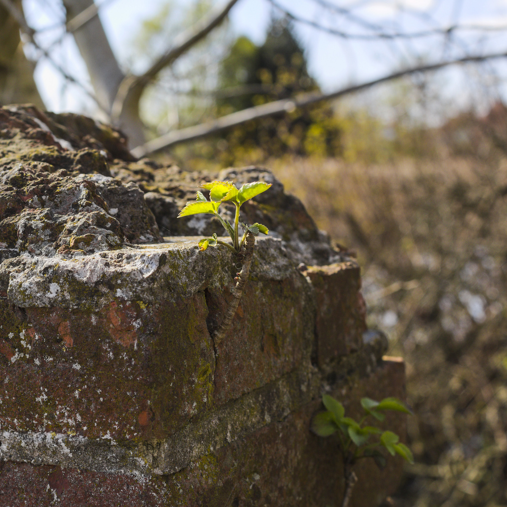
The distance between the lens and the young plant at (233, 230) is 567 mm.
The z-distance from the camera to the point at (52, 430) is 529 mm.
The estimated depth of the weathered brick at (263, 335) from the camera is 605 mm.
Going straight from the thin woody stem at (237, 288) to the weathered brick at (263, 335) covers 73 mm.
